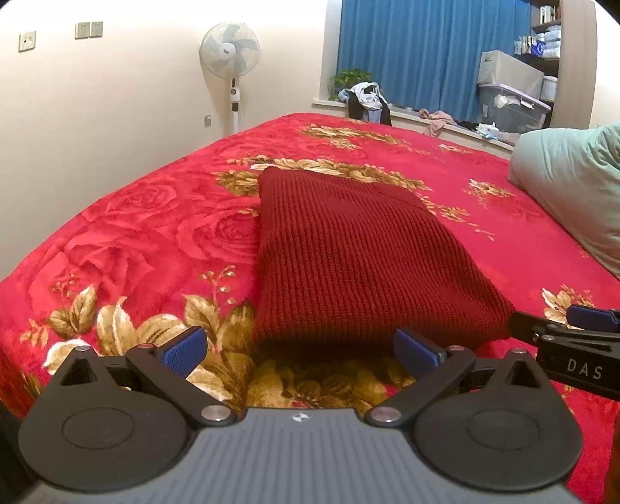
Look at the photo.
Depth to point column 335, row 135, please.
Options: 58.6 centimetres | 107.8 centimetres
107.8 centimetres
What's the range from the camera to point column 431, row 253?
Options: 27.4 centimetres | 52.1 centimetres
27.4 centimetres
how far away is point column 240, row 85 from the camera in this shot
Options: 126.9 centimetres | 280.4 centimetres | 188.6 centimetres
188.6 centimetres
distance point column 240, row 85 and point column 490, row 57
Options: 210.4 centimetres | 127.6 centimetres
210.4 centimetres
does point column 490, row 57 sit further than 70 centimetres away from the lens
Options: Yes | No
Yes
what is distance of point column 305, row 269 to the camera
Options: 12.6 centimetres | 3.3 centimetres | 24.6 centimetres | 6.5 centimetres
24.6 centimetres
